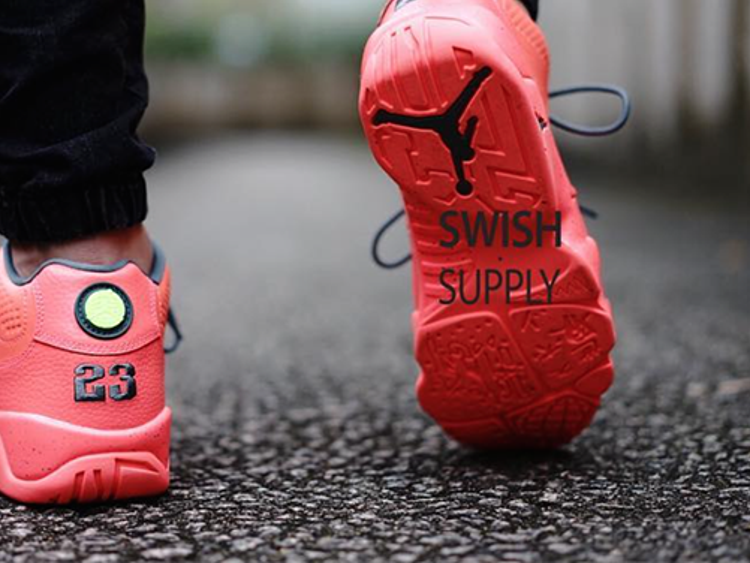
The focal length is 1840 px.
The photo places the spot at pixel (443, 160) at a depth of 102 centimetres.
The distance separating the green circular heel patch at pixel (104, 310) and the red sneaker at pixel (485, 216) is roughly 22 centimetres.
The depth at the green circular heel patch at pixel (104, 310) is 102 centimetres.
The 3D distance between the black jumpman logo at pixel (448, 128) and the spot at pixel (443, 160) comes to 2 centimetres.
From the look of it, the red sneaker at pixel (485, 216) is 103 centimetres from the camera.
